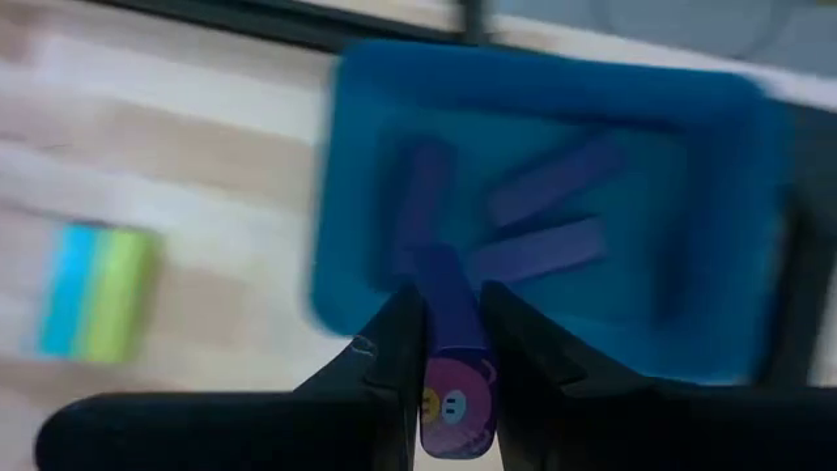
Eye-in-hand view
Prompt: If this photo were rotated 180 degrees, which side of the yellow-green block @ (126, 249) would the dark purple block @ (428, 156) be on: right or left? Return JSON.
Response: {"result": "left"}

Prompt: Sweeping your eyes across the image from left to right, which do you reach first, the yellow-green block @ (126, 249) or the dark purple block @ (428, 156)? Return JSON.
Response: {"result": "the yellow-green block"}

